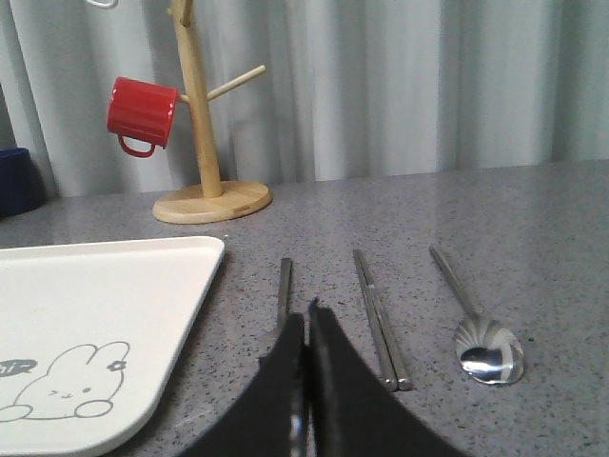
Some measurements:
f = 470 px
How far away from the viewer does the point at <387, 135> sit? 66.5 centimeters
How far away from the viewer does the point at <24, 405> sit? 26.8 centimeters
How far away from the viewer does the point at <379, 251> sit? 43.0 centimeters
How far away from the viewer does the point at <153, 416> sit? 25.3 centimeters
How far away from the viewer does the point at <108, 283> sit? 40.9 centimeters
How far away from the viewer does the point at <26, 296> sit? 39.7 centimeters
